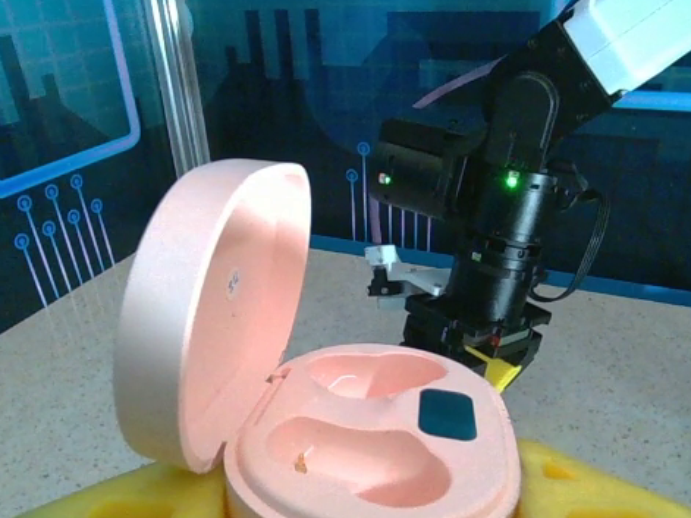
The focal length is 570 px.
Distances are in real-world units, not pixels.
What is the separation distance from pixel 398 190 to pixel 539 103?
11.6cm

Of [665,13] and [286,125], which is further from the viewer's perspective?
[286,125]

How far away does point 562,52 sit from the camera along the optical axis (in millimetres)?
305

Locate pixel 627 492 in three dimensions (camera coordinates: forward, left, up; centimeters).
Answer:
(7.2, -3.7, -3.0)

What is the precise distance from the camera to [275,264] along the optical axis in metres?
0.10

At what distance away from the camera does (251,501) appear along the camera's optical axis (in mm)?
70

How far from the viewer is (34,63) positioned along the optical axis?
0.64m

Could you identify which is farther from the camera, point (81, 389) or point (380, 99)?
point (380, 99)

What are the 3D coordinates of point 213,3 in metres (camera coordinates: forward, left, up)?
(0.752, 0.172, 0.333)

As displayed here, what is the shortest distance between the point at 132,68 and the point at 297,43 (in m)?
0.22

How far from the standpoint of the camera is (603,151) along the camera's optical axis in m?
0.62

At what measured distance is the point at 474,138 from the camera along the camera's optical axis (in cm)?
36.4

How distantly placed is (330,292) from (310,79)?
280 millimetres

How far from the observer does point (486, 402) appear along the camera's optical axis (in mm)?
88

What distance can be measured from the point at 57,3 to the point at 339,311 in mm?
468

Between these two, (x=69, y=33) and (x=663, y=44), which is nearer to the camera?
(x=663, y=44)

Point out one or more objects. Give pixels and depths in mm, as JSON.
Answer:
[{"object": "open charging case", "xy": [364, 446], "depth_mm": 81}]

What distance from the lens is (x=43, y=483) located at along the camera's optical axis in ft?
1.45
